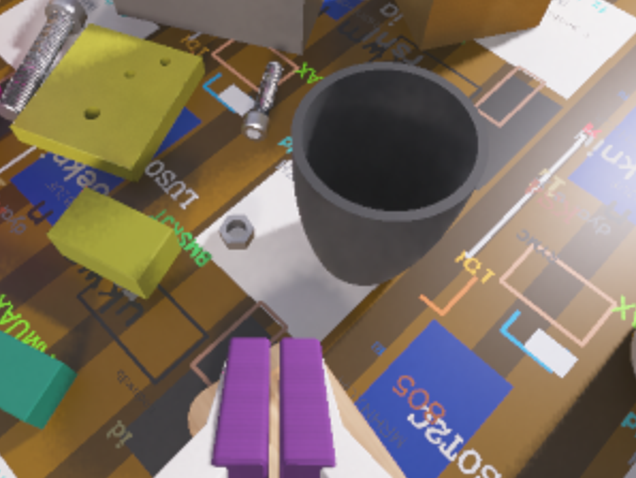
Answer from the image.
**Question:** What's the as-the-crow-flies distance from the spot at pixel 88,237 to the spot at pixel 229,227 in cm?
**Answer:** 5.6 cm

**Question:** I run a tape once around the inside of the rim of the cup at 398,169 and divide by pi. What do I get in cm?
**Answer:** 5.3 cm

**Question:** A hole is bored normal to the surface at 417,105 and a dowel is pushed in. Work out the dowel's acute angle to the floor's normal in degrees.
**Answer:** 88 degrees

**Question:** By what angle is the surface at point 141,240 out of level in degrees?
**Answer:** 0 degrees

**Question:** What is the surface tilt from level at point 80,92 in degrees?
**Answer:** 0 degrees

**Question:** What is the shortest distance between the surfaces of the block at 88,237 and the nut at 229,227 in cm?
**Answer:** 1.7 cm

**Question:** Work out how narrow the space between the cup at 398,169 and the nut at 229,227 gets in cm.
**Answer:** 2.2 cm

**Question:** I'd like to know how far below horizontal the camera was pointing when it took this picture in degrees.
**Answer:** 62 degrees

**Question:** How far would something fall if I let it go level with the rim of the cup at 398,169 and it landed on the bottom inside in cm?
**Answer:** 6.7 cm

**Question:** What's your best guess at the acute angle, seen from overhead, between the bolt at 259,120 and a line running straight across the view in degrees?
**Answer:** 78 degrees

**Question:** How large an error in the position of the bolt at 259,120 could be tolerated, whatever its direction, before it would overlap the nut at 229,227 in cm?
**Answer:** 4.1 cm

